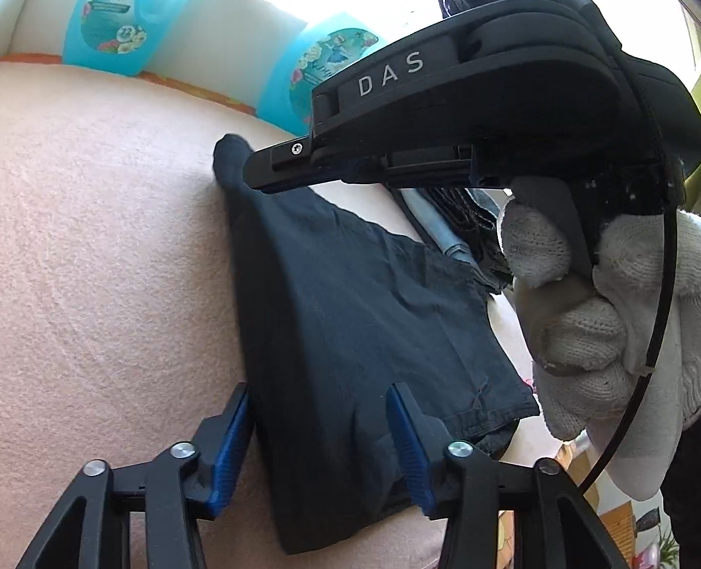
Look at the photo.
is pixel column 507, row 502 more distant from the lens than pixel column 430, row 389
Return a boolean. -> false
How far from the camera would you say pixel column 220, row 524 is? Round it. Don't use digits. -> three inches
Estimate how far from the lens pixel column 568, row 322 is. Round it. Don't use digits. -> three inches
Please compare pixel column 180, row 415 and pixel column 505, row 331 and say which is nearer to the camera. -> pixel column 180, row 415
